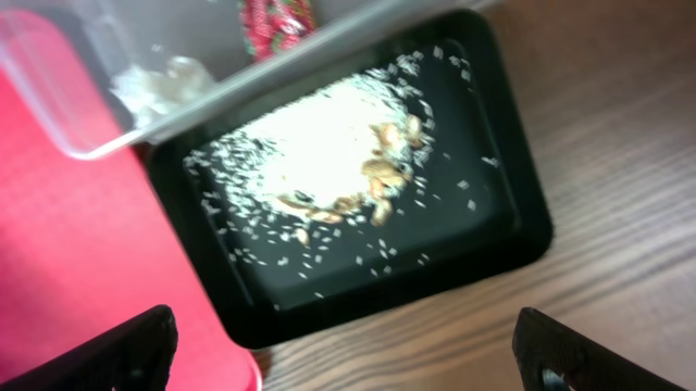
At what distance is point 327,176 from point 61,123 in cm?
17.8

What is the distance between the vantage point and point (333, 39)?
0.188 metres

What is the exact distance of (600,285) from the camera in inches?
11.50

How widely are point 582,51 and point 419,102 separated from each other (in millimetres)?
123

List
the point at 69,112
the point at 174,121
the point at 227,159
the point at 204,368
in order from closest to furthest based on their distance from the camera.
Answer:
the point at 174,121 < the point at 69,112 < the point at 227,159 < the point at 204,368

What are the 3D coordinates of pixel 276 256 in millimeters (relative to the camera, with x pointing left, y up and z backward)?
(60, -56, -314)

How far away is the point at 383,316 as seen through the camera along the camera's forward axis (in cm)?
31.9

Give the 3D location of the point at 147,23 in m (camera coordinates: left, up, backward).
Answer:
(0.158, 0.137, -0.280)

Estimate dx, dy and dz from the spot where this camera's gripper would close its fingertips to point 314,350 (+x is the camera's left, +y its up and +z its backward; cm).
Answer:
(2.8, -11.3, -23.9)

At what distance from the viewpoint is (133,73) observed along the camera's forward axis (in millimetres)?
214

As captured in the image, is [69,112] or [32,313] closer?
[69,112]

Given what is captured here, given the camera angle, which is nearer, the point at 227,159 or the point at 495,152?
the point at 495,152

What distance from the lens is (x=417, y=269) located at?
30.3 centimetres

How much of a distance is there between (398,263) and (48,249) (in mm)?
335

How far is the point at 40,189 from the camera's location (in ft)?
1.065

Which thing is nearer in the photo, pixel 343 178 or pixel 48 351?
pixel 343 178

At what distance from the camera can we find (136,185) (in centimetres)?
31.4

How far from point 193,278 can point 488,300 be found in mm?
269

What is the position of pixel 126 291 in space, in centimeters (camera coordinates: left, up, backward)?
(21.2, -9.4, -34.0)

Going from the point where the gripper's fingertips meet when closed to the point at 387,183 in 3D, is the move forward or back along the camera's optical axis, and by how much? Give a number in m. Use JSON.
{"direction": "forward", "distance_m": 0.191}

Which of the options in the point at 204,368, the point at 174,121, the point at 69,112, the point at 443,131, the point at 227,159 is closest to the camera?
the point at 174,121

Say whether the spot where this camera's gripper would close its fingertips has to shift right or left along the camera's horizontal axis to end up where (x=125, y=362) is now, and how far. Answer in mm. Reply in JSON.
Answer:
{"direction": "left", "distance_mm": 46}

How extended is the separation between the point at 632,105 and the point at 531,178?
0.100 meters

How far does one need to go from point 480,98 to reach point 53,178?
0.379 meters

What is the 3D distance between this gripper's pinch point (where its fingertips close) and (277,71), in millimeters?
153

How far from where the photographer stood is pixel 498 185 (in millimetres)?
282

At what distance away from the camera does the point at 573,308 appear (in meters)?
0.299
